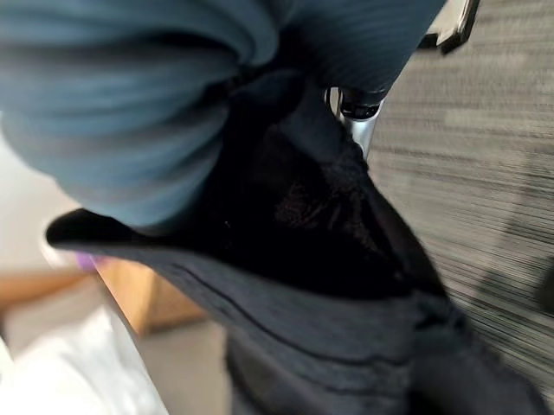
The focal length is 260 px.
the depth at pixel (517, 140)? Report lengths in centimetres. Answer: 56.0 cm
Which is the far one, pixel (428, 375) or pixel (491, 230)? Answer: pixel (491, 230)
How far are pixel (428, 375) and pixel (484, 134) from each other? Report lengths in centimetres. Answer: 72.9 cm
